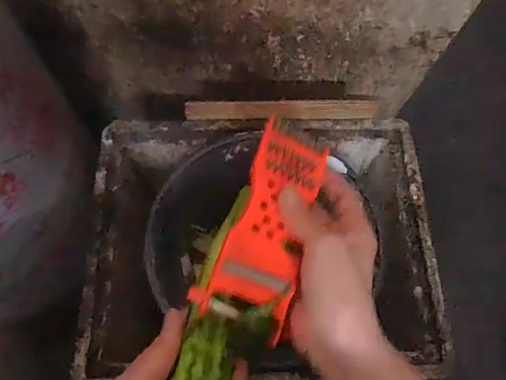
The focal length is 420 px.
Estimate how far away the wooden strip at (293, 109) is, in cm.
46.1
